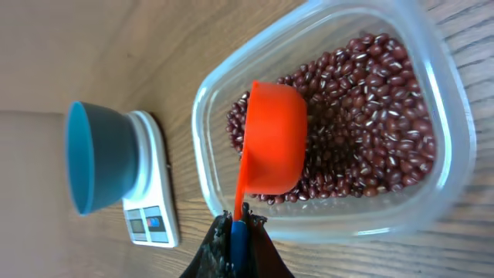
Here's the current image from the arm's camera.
[request] Is the blue bowl at pixel (100, 136) still farther away than 10 centimeters along the line the tool tip is pointing?
[reply] Yes.
[request] Is the white scale at pixel (148, 203) still farther away than 40 centimeters along the line the tool tip is pointing?
[reply] No.
[request] Before grasping the white scale at pixel (148, 203), does the gripper need to go left?
[reply] Yes.
